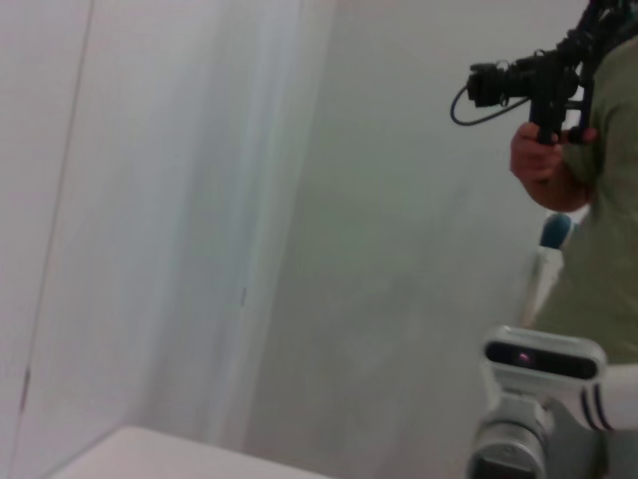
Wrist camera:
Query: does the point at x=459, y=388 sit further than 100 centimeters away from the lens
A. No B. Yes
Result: B
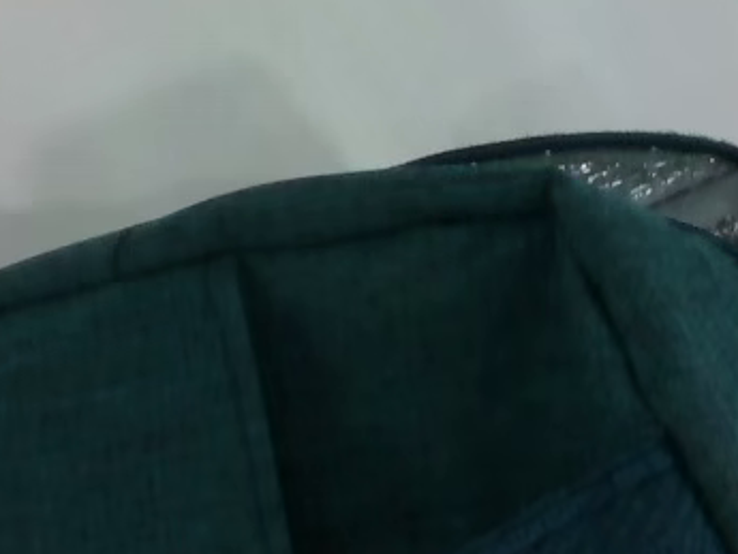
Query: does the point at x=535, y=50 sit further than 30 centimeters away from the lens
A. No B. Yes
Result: B
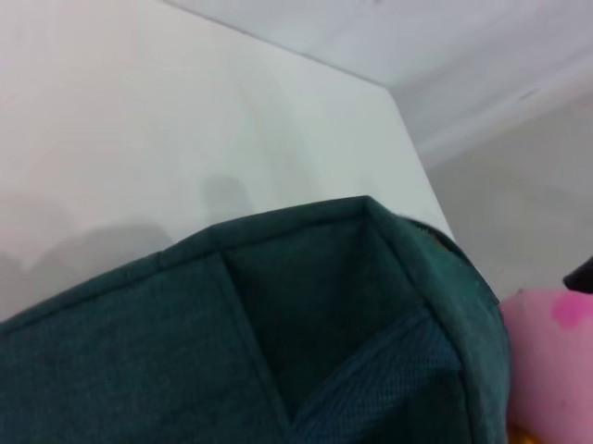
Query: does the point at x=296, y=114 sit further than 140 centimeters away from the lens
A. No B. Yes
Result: A
